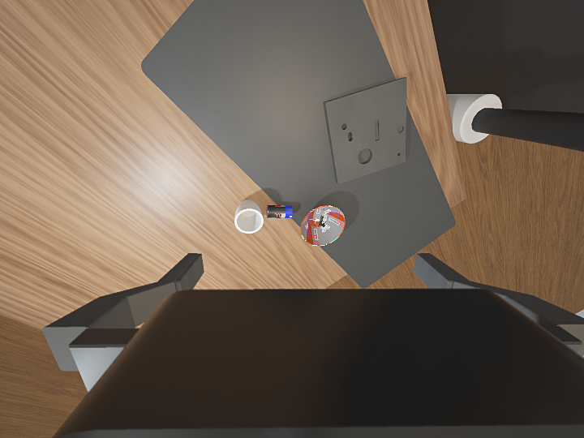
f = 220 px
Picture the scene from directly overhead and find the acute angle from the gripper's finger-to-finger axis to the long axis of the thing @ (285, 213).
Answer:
roughly 6°
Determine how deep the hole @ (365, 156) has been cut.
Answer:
roughly 1 centimetre
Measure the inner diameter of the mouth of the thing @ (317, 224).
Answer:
roughly 9 centimetres
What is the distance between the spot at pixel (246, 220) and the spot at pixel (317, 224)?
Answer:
roughly 16 centimetres
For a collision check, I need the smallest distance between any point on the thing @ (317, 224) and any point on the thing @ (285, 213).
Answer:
roughly 2 centimetres
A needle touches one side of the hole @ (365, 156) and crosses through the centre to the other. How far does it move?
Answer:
roughly 3 centimetres
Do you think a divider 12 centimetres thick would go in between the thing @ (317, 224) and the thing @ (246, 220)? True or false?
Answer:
false
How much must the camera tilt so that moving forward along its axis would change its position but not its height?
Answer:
roughly 58°
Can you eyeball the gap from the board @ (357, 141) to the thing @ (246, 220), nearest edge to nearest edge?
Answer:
roughly 16 centimetres
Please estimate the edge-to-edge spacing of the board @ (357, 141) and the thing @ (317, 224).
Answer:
roughly 5 centimetres
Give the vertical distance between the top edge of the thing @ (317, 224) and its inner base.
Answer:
roughly 4 centimetres
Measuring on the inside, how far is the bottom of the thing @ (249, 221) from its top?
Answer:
roughly 5 centimetres
